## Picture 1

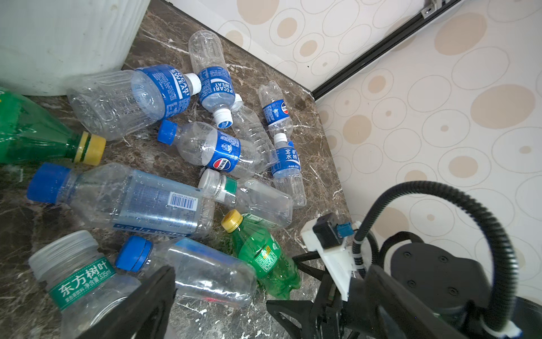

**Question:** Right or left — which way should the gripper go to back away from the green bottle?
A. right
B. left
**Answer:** A. right

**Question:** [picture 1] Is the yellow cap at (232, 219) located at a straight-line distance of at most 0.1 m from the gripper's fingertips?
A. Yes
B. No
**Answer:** B. No

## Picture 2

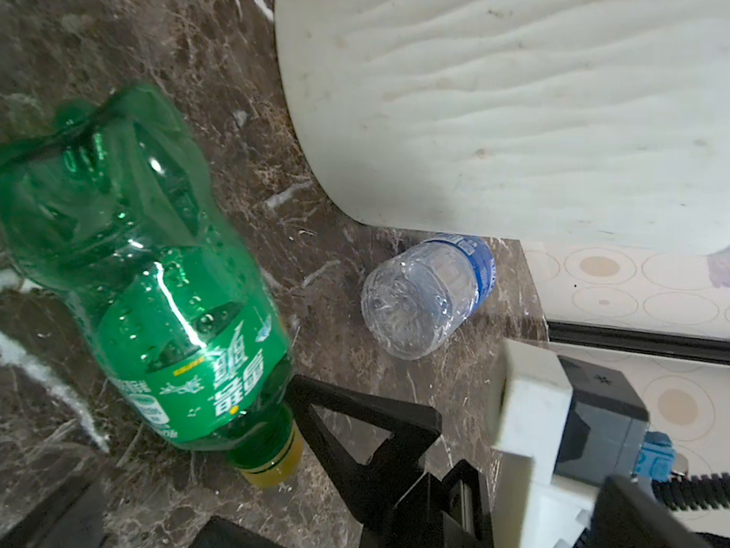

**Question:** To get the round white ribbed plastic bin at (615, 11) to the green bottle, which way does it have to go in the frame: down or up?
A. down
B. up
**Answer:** A. down

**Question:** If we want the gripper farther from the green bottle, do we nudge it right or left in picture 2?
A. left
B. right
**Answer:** B. right

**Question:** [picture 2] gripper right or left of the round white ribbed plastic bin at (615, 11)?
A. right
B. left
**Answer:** B. left

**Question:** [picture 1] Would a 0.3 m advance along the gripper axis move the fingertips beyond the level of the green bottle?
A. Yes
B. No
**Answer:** A. Yes

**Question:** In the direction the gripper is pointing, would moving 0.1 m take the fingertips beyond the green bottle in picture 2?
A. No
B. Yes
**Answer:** B. Yes

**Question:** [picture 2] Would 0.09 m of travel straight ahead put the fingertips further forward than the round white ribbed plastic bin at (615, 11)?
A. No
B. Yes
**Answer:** A. No

